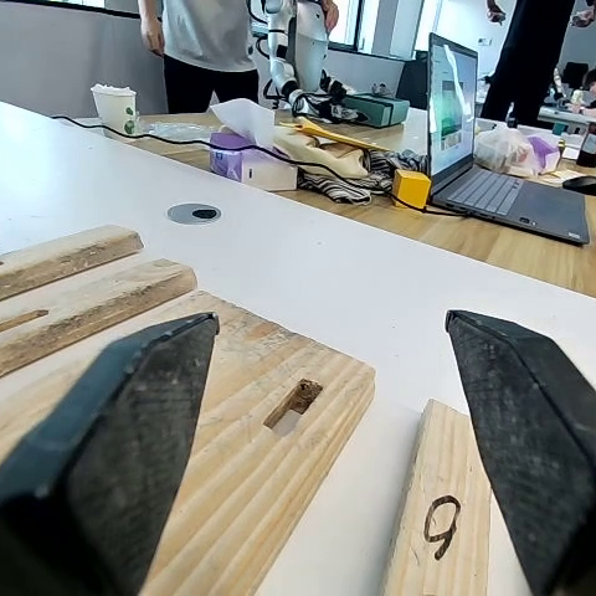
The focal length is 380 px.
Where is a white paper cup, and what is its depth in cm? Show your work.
Pixel: (116, 104)
Edges: (97, 109), (134, 109)
Span in the image = 134 - 97 = 37 px
True span: about 7.2 cm
Distance from the camera = focal length * true span / span in the image = 380 * 7.2 / 37 = 73.9 cm
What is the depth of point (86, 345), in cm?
24.1
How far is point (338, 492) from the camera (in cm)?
18.8
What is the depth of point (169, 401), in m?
0.077
